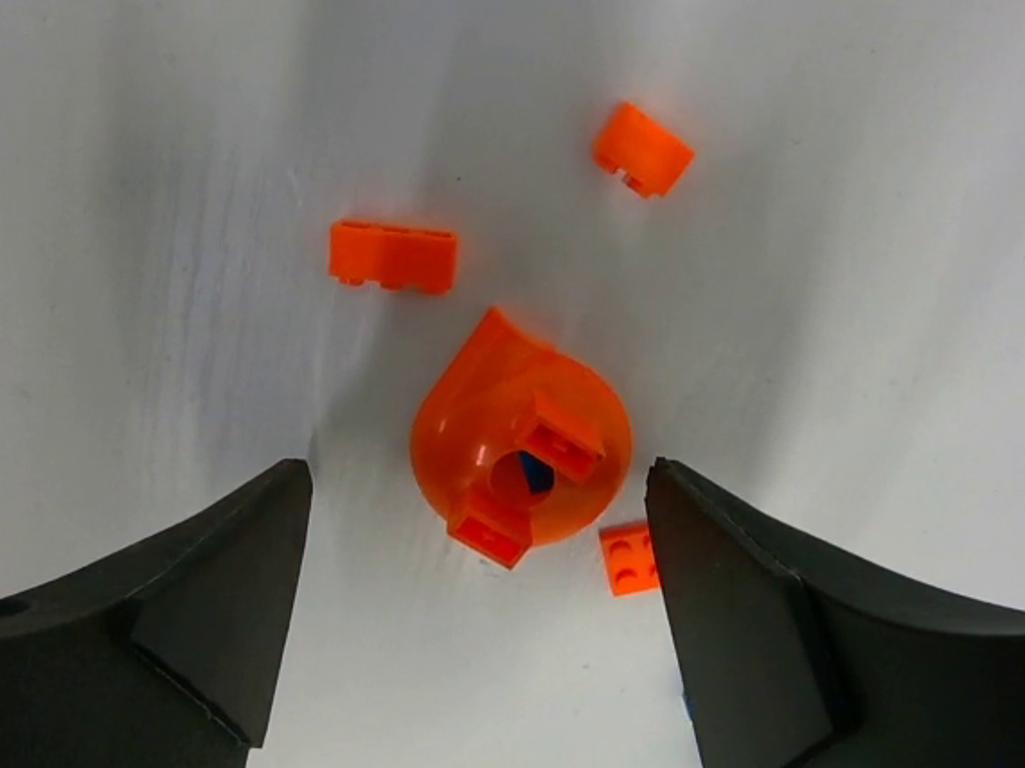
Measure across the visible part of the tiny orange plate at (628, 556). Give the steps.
Real span ≈ 1.7 cm
Edge pixels: (621, 523), (636, 594)
Span in the image = √((636 − 621)² + (594 − 523)²) = 73 px
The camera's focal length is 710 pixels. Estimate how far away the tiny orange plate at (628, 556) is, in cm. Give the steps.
Distance = focal length × real span ÷ span in the image = 710 × 1.7 ÷ 73 = 16.5 cm
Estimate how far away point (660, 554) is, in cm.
13.8
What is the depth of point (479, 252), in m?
0.139
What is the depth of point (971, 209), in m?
0.135
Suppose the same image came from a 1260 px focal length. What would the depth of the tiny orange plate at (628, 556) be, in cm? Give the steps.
Distance = focal length × real span ÷ span in the image = 1260 × 1.7 ÷ 73 = 29.3 cm
